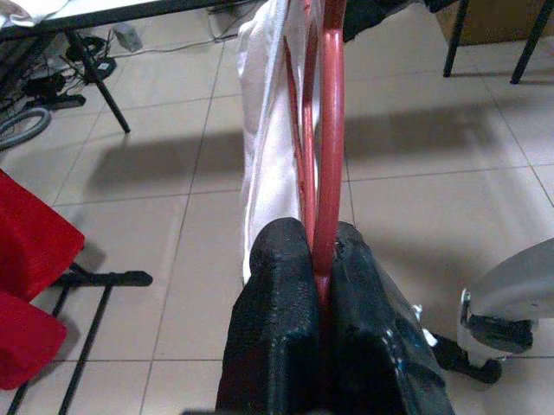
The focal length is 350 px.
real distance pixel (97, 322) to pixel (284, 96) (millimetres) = 1015
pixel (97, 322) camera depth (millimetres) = 953
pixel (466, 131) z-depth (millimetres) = 1178
